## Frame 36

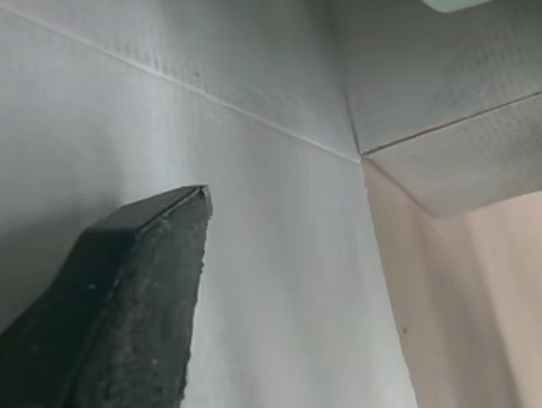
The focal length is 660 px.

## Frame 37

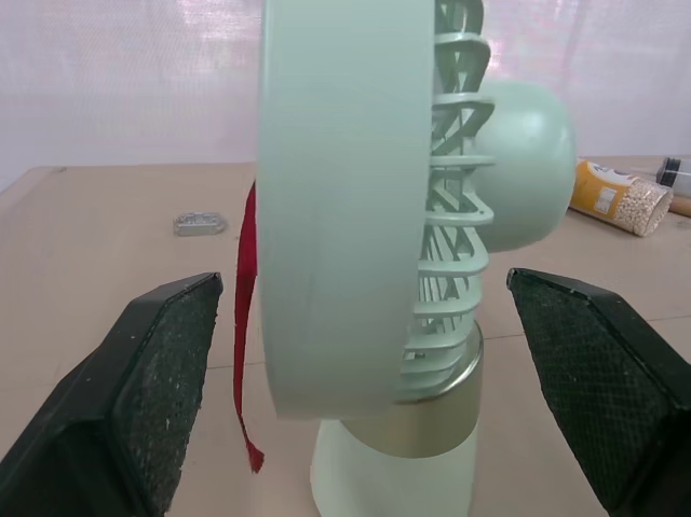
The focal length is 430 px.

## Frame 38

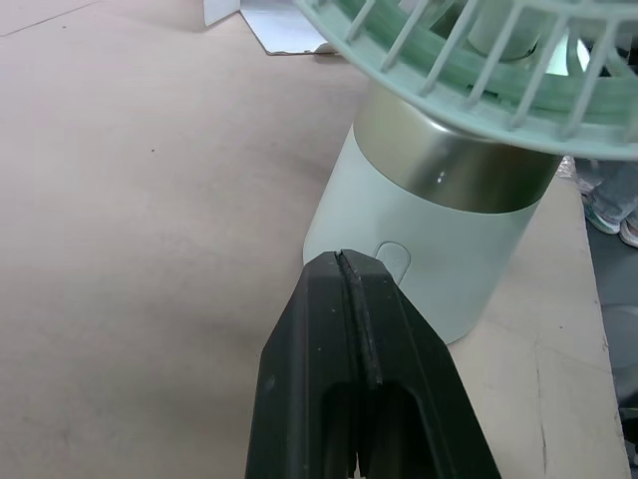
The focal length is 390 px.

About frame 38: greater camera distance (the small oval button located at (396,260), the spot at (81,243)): the spot at (81,243)
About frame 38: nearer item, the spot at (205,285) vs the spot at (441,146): the spot at (441,146)
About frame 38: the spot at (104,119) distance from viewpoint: 21.0 centimeters
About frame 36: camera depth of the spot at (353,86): 18.7 centimeters
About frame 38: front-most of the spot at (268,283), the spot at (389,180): the spot at (389,180)
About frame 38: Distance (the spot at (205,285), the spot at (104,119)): 12.5 centimeters
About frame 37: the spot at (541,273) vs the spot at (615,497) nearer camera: the spot at (615,497)
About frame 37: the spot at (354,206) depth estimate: 5.6 centimeters
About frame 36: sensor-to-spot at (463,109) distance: 17.0 centimeters
